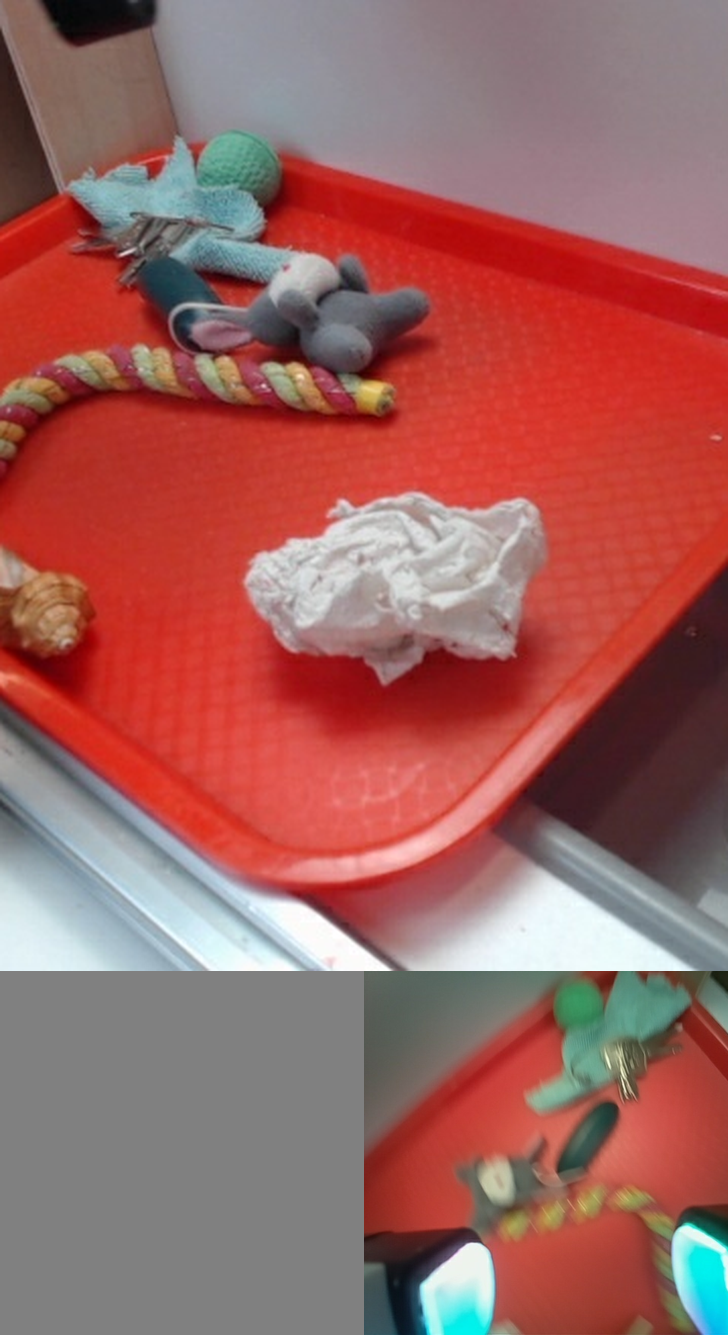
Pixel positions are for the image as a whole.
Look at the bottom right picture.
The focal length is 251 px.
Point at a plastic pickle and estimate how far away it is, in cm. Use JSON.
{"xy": [588, 1136], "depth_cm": 20.6}
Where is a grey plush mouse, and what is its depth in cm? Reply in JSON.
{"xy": [501, 1183], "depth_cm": 19.9}
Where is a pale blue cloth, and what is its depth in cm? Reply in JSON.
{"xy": [615, 1039], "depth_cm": 20.8}
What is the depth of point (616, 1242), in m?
0.210
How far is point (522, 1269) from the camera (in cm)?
21.6
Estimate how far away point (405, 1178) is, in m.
0.234
